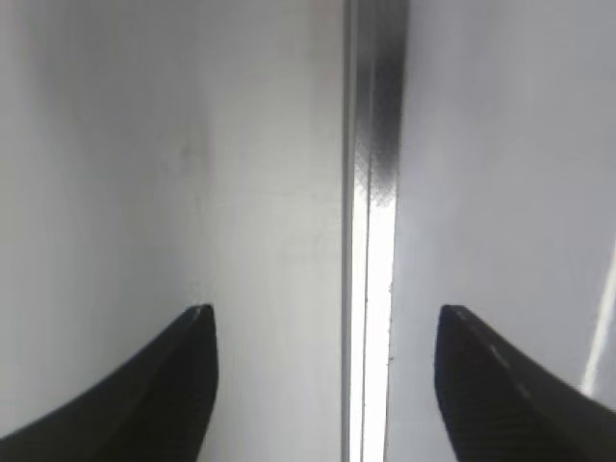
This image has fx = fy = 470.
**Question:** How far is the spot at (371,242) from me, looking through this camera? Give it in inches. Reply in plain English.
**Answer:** I'd say 7.4 in.

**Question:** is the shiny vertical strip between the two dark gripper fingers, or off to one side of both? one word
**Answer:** between

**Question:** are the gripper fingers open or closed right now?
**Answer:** open, with a gap between

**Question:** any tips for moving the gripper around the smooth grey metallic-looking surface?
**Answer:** go slowly, avoid scratching it

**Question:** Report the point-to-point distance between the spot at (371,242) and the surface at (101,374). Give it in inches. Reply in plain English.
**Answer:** I'd say 5.4 in.

